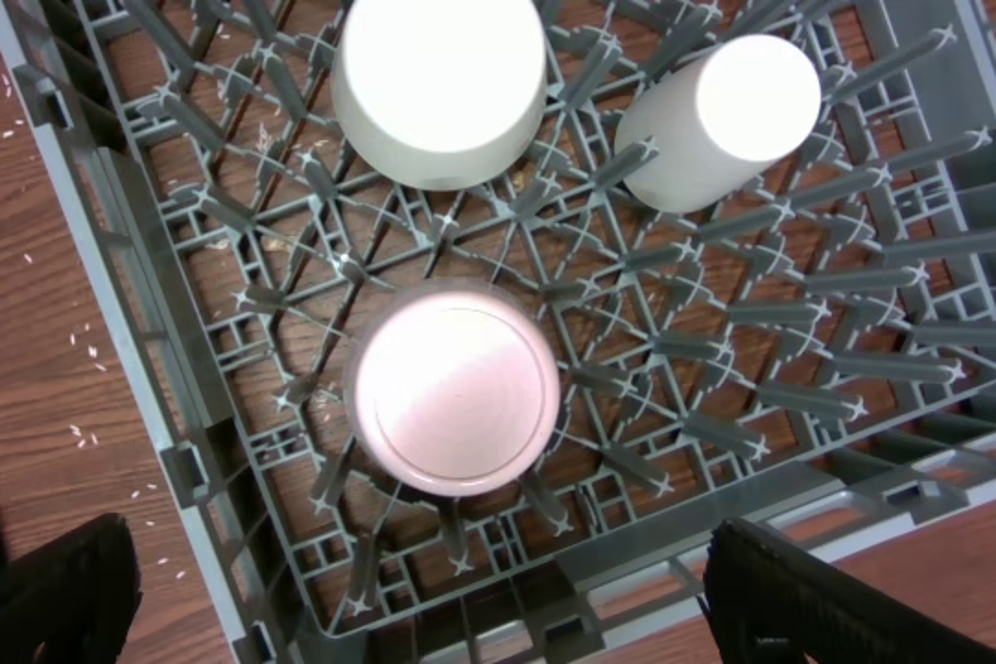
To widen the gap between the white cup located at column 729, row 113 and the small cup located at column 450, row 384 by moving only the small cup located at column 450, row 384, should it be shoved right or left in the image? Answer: Left
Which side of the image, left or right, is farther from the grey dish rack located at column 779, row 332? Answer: Left
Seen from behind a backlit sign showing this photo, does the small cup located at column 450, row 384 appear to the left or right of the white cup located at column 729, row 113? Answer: Right
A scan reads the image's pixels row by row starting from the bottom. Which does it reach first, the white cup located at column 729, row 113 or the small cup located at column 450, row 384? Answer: The small cup
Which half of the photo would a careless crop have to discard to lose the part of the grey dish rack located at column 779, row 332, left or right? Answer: Right
